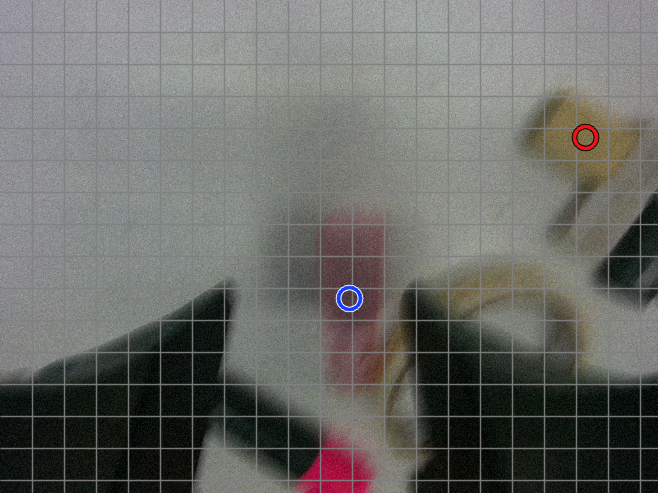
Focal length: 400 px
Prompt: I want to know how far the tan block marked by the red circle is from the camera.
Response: ~147 mm.

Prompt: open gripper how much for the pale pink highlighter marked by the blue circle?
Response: ~25 mm.

